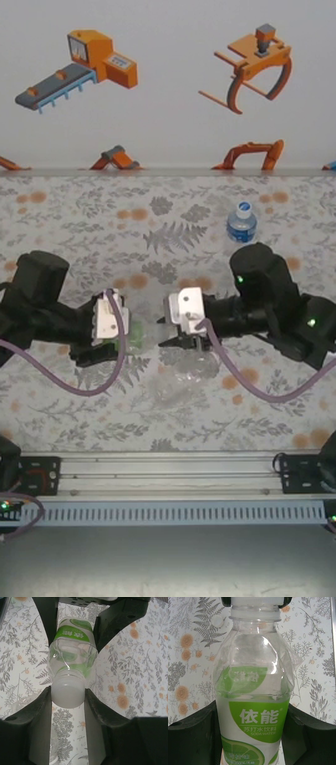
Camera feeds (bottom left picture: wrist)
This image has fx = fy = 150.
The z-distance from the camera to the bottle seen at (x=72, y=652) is 161 millimeters.
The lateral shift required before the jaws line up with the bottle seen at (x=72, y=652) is 3 millimeters right.
